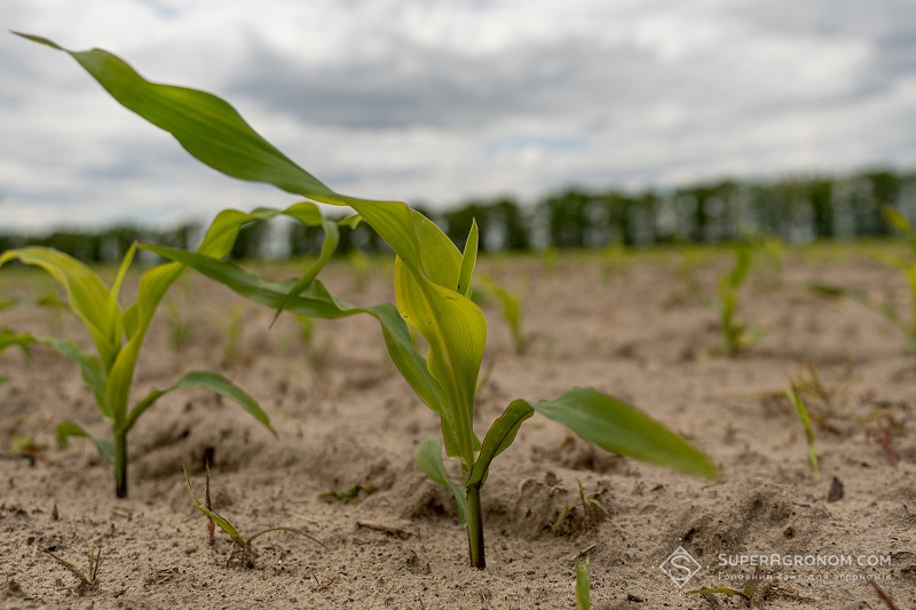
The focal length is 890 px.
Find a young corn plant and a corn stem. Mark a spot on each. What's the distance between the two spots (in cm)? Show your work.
Young corn plant: pixel (416, 300), depth: about 32.2 cm
Corn stem: pixel (475, 529), depth: about 33.0 cm
Gap in the image plane: about 8.8 cm
Depth gap = 33.0 - 32.2 = 0.8 cm
Total distance = sqrt(gap in the image plane^2 + depth gap^2) = sqrt(8.8^2 + 0.8^2) = 8.8 cm
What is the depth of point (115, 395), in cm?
40.4
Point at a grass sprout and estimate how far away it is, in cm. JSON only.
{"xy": [233, 531], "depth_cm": 33.6}
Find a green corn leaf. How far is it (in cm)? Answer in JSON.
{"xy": [324, 309], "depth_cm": 35.0}
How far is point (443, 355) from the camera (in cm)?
32.8
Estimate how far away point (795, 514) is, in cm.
36.0
